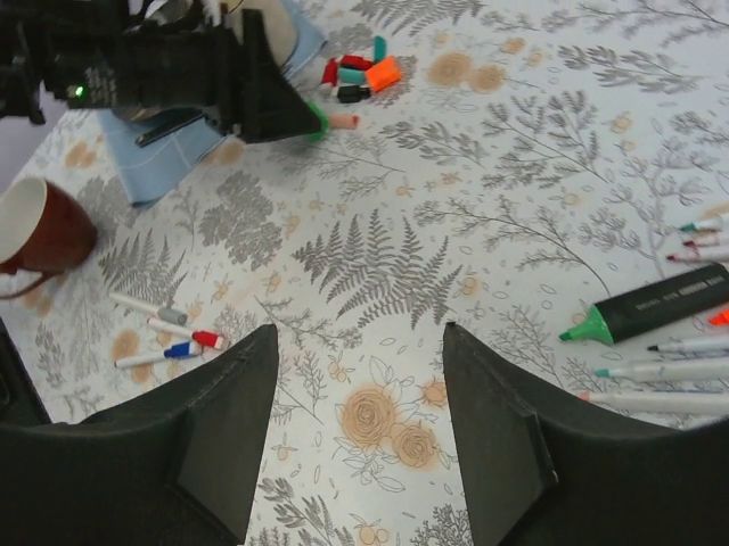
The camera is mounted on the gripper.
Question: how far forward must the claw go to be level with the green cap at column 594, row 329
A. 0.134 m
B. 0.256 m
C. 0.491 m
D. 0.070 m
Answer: D.

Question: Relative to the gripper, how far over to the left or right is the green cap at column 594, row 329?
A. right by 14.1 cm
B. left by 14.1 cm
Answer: A.

